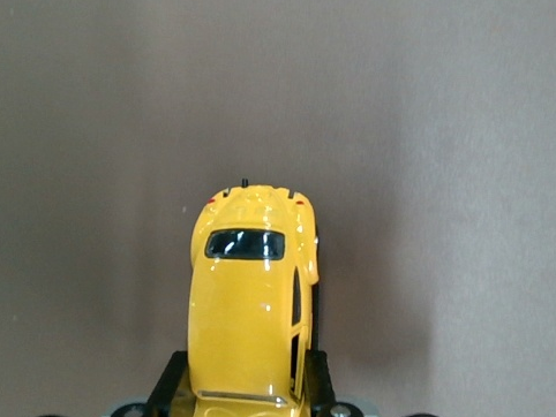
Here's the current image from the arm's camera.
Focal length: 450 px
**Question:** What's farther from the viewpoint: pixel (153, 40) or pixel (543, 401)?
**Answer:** Pixel (153, 40)

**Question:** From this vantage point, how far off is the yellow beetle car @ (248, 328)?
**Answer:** 141 millimeters

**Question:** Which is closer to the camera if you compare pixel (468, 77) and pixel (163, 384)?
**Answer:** Pixel (163, 384)

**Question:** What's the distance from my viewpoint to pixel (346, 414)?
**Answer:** 116 millimeters

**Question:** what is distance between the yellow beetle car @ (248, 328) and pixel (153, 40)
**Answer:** 121 millimeters

